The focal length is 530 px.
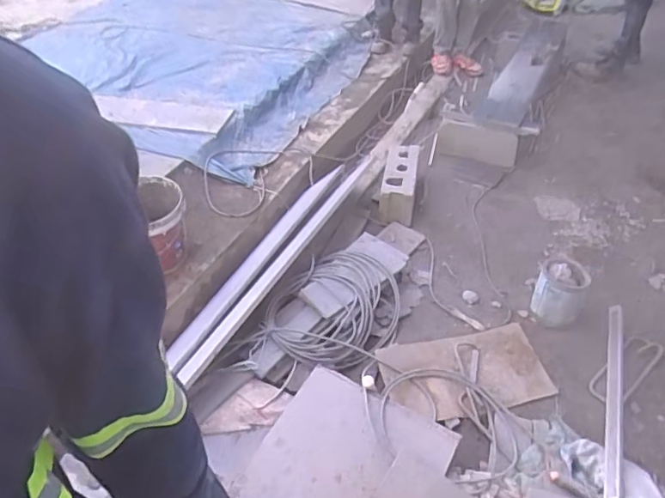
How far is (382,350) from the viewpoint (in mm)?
1748

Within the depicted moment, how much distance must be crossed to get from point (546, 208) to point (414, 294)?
0.706m

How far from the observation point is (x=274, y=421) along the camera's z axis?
1.591m

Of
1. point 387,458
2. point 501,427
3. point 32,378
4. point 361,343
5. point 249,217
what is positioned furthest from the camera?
point 249,217

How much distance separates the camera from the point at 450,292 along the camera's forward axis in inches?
77.22

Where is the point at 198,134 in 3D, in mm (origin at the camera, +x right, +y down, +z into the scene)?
(-646, -551, 2537)

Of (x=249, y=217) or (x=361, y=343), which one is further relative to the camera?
(x=249, y=217)

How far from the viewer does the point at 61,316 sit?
178 millimetres

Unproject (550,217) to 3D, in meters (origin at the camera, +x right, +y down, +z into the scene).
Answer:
(0.890, -0.128, 2.159)

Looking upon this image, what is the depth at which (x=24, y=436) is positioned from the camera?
7.13 inches

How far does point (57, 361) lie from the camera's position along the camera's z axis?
18.4 cm

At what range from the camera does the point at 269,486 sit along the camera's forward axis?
137.8 centimetres

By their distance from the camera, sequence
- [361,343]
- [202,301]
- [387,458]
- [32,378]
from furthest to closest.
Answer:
[202,301]
[361,343]
[387,458]
[32,378]

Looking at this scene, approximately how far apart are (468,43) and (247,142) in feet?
4.075

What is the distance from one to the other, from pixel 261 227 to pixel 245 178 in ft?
1.027

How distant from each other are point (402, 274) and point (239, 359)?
2.250 feet

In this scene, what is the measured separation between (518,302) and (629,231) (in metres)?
0.586

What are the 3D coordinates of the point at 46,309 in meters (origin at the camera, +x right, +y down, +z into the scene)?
(-0.092, 0.020, 0.170)

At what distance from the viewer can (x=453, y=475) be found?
138.1 cm

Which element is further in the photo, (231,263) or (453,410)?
(231,263)

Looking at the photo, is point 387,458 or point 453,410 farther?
point 453,410

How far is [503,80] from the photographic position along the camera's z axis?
2.342 m

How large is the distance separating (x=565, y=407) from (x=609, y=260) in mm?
661
